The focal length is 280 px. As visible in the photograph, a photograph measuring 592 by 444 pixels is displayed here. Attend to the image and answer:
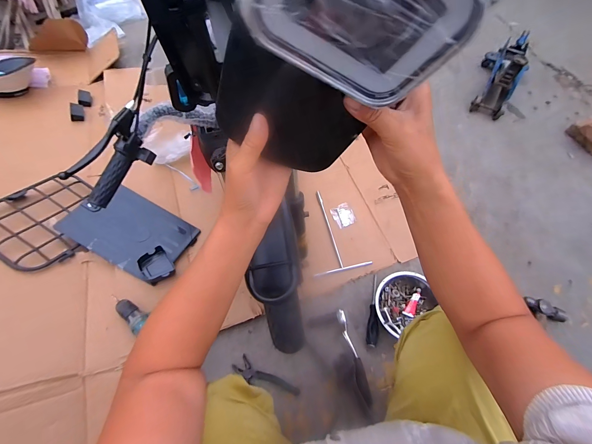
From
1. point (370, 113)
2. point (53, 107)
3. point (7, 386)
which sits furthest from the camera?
point (53, 107)

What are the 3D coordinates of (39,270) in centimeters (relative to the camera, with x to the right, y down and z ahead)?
(-67.2, 12.7, 72.8)

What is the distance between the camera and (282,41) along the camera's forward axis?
20.0cm

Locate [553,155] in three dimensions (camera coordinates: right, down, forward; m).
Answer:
(0.961, -0.249, 1.039)

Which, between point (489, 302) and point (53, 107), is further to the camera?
point (53, 107)

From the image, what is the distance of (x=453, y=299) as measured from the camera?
13.33 inches

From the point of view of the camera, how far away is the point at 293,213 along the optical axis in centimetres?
55.9

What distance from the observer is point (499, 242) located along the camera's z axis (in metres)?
0.892

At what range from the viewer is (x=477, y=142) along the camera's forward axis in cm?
105.4

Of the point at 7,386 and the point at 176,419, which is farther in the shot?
the point at 7,386

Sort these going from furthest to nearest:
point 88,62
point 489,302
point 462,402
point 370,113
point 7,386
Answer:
point 88,62 → point 7,386 → point 462,402 → point 489,302 → point 370,113

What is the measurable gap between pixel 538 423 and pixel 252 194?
1.031 feet

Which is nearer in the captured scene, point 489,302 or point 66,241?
point 489,302

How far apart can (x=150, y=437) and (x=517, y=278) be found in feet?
3.330

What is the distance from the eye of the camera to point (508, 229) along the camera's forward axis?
90.1cm

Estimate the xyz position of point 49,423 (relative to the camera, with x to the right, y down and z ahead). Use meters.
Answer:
(-0.525, 0.429, 0.593)

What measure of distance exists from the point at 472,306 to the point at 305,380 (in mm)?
560

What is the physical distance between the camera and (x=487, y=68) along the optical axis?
1214 mm

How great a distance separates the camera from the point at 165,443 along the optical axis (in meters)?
0.247

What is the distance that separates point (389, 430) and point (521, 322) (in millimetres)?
191

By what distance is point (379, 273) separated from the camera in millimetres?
846

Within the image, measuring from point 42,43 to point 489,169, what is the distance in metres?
2.054

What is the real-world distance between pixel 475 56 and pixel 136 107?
4.828ft
